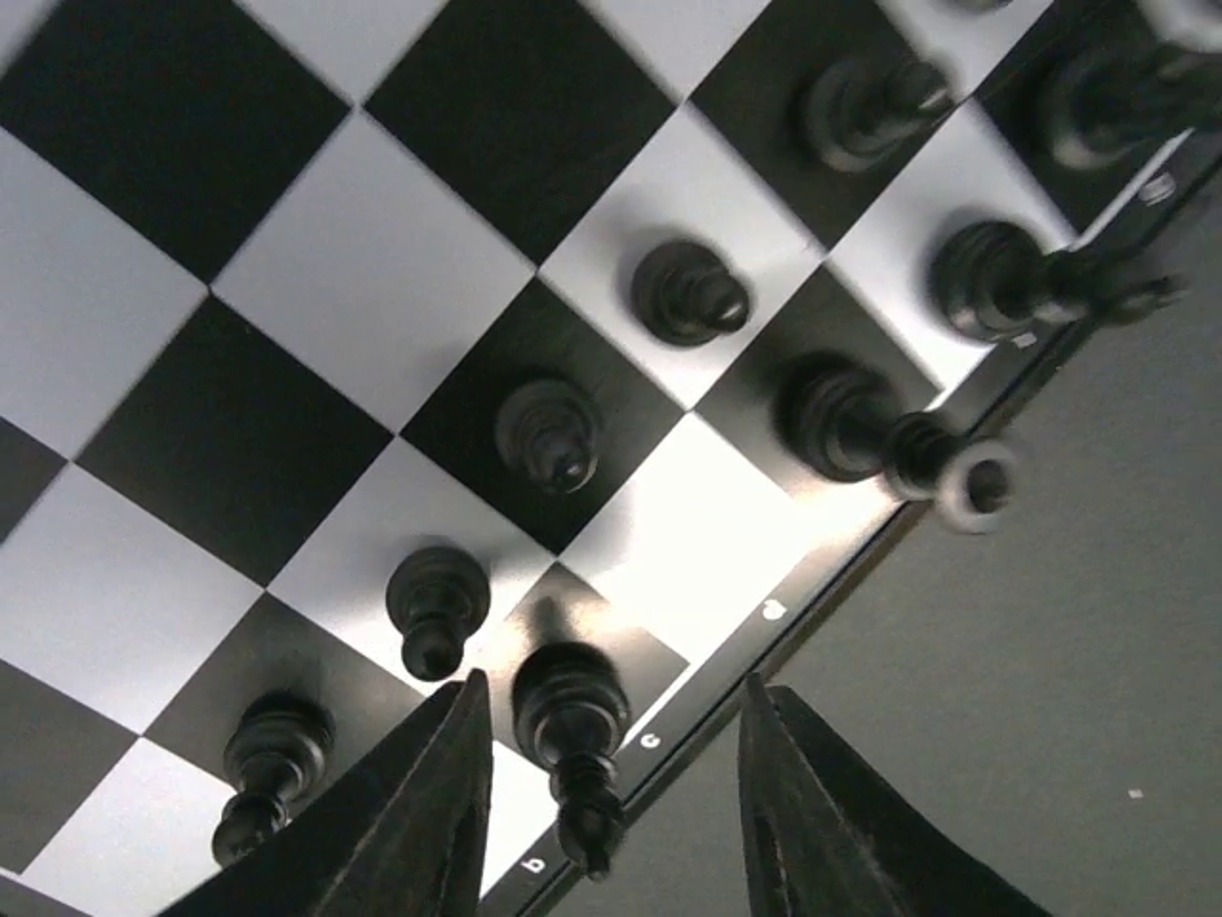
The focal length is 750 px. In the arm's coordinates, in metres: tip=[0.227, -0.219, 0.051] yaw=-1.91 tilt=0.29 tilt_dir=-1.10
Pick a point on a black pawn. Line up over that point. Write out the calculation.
Black pawn: at (440, 593)
Where the gripper would land: (583, 624)
Gap right in the picture ≈ -0.023 m
Gap up in the picture ≈ 0.010 m
Picture right, in the arm's axes = (cos(yaw), sin(yaw)) = (cos(-1.91), sin(-1.91)) = (-0.333, -0.943)
Picture up, in the arm's axes = (-sin(yaw), cos(yaw)) = (0.943, -0.333)
Move = gap right · picture right + gap up · picture up = -0.023 · (-0.333, -0.943) + 0.010 · (0.943, -0.333) = (0.017, 0.018) m
New position = tip + move = (0.227, -0.219) + (0.017, 0.018) = (0.244, -0.201) m
Distance to move = √(0.017² + 0.018²) = 0.025 m
Already lined up (within 0.02 m)? 0.025 ≥ 0.02, so no
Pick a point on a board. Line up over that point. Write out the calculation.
Board: at (298, 224)
Where the gripper would land: (583, 624)
Gap right in the picture ≈ -0.039 m
Gap up in the picture ≈ 0.063 m
Picture right, in the arm's axes = (cos(yaw), sin(yaw)) = (cos(-1.91), sin(-1.91)) = (-0.333, -0.943)
Picture up, in the arm's axes = (-sin(yaw), cos(yaw)) = (0.943, -0.333)
Move = gap right · picture right + gap up · picture up = -0.039 · (-0.333, -0.943) + 0.063 · (0.943, -0.333) = (0.072, 0.016) m
New position = tip + move = (0.227, -0.219) + (0.072, 0.016) = (0.299, -0.203) m
Distance to move = √(0.072² + 0.016²) = 0.074 m
Already lined up (within 0.02 m)? 0.074 ≥ 0.02, so no
